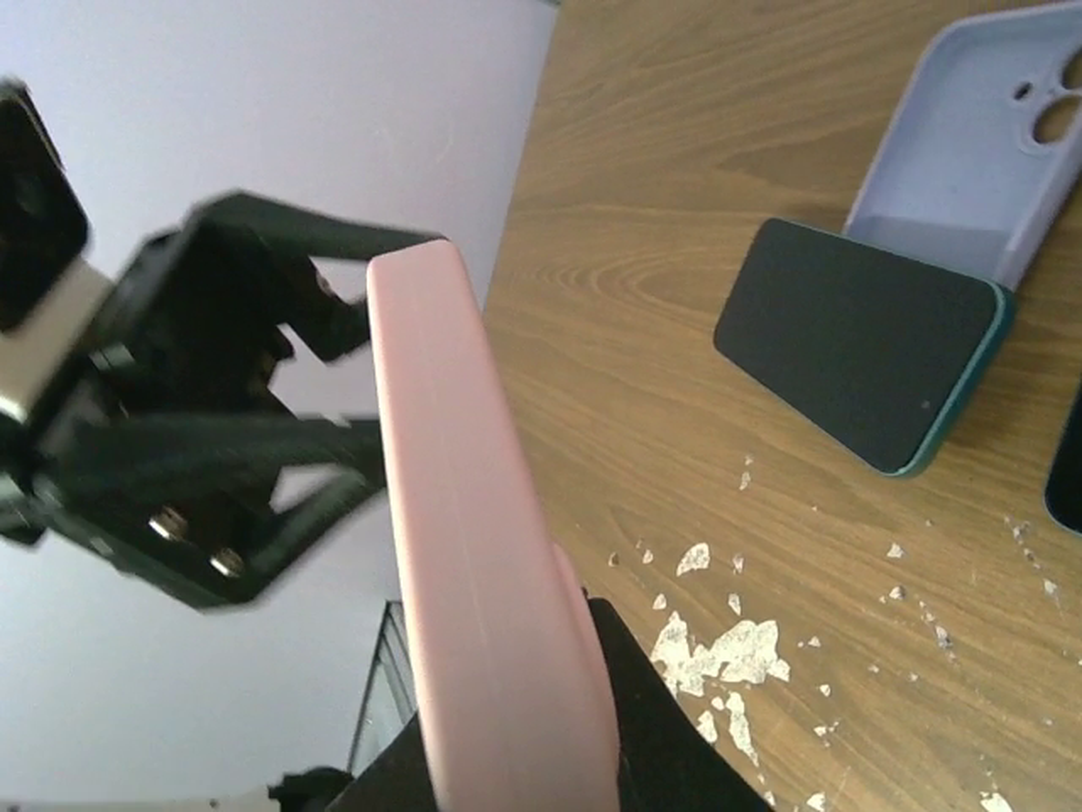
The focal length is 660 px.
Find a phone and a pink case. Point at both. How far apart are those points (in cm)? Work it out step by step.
Phone: at (873, 339), depth: about 24.1 cm
Pink case: at (519, 735), depth: about 4.1 cm
Gap across the image: about 13.1 cm
Depth gap = 24.1 - 4.1 = 20.0 cm
Distance = sqrt(gap across the image^2 + depth gap^2) = sqrt(13.1^2 + 20.0^2) = 23.9 cm
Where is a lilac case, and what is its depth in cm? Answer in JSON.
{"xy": [964, 193], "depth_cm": 24.3}
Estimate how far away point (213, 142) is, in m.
0.625
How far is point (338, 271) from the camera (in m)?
0.698
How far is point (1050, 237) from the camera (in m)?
0.218
